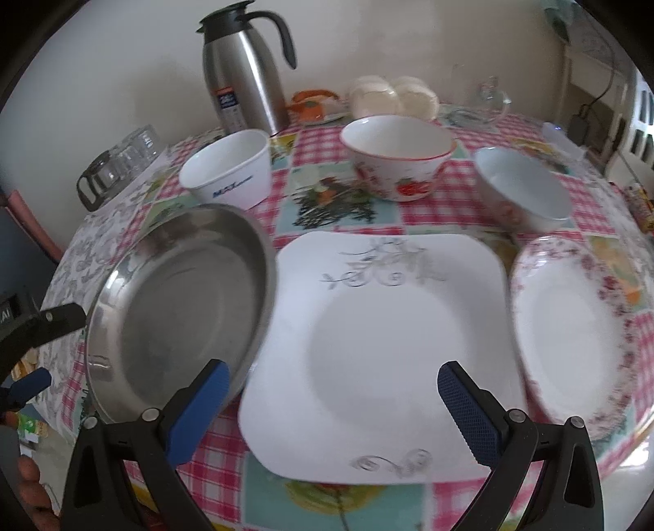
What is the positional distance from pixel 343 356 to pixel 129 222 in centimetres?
42.1

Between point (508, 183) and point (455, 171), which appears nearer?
point (508, 183)

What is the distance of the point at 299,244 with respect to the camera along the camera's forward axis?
0.606ft

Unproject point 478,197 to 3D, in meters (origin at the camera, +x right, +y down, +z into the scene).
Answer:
(0.164, -0.101, 0.233)

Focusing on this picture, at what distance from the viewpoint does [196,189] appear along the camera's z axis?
0.208 metres

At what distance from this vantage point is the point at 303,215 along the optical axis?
0.246 metres

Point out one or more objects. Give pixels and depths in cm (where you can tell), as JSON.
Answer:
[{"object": "glass pot", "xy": [118, 163]}, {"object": "white square plate", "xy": [388, 326], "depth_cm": 16.8}, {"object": "round steel plate", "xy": [176, 306], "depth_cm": 20.9}, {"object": "steel thermos jug", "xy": [245, 78]}, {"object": "red-rimmed bowl", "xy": [396, 155]}, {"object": "smaller floral bowl", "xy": [522, 187], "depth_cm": 19.6}]

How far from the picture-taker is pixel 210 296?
209mm

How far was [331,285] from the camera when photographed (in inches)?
7.31

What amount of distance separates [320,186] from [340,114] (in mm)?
195

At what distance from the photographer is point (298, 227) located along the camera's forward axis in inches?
9.31

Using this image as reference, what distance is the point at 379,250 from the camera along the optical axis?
0.186m

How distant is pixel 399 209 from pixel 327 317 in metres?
0.133

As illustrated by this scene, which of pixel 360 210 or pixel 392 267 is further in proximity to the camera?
pixel 360 210

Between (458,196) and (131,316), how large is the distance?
0.383 metres

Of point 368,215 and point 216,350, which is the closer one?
point 216,350

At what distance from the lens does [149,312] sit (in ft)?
0.688

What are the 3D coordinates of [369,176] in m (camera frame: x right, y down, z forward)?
(0.035, -0.102, 0.212)
